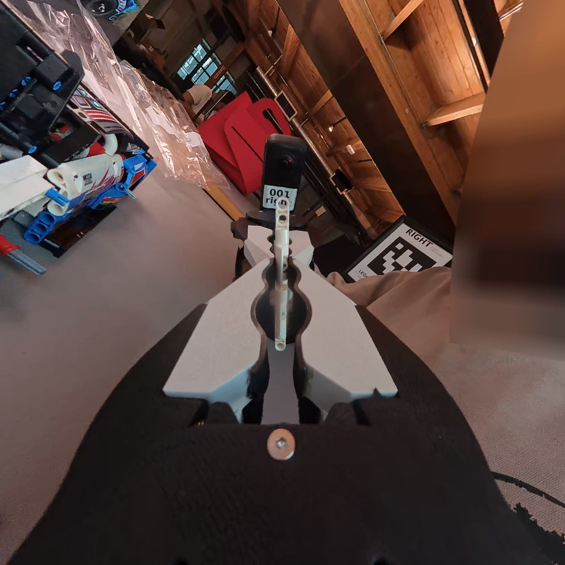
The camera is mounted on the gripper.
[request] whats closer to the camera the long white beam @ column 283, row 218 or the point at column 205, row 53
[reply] The long white beam @ column 283, row 218 sits closer.
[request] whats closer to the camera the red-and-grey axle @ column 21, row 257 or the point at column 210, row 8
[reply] The red-and-grey axle @ column 21, row 257 sits closer.
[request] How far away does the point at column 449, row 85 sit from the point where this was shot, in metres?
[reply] About 3.065 m from the camera.
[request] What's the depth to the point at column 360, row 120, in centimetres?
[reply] About 387.9 cm from the camera.
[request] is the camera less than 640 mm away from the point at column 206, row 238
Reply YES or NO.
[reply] YES
